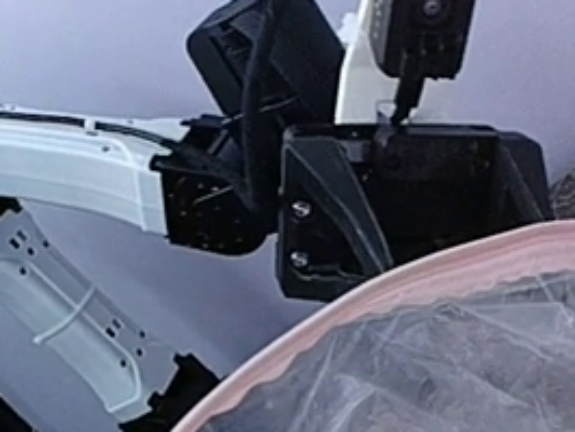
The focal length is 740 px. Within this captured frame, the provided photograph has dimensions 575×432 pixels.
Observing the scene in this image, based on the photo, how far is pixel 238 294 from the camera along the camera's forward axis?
82.3 centimetres

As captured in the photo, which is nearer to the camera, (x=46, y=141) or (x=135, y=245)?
(x=46, y=141)

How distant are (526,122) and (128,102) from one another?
43.3cm

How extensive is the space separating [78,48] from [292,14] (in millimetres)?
414

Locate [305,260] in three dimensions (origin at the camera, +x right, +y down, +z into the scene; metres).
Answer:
(0.008, 0.019, 0.326)

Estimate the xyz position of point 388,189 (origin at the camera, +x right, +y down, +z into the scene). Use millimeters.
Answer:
(41, -11, 303)

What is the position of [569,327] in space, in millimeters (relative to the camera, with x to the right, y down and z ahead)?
(86, 31, 213)

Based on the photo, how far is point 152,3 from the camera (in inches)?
27.90

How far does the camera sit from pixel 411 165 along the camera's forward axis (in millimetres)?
302

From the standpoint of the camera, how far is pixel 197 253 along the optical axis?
0.80 metres

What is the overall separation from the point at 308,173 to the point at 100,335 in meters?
0.32

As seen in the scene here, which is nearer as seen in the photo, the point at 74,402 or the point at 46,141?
the point at 46,141

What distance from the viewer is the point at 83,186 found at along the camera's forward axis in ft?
1.48

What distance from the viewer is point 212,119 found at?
461 mm

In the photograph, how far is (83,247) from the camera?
0.78 meters

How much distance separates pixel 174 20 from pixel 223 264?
26.8cm

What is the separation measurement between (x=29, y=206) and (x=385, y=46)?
0.56 m

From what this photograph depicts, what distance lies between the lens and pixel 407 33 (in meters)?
0.29

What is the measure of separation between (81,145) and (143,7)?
1.017ft

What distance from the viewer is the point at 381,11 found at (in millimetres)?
287
